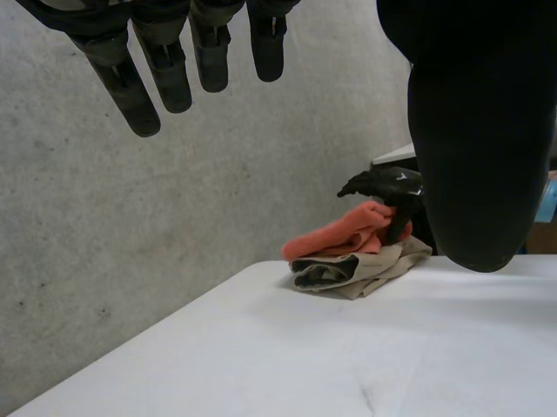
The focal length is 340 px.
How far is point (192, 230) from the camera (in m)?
0.832
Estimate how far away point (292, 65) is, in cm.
125.9
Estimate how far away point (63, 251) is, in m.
0.606
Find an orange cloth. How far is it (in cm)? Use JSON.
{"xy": [359, 232], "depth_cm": 58.7}
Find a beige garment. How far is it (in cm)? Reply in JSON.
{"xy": [352, 274], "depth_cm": 58.0}
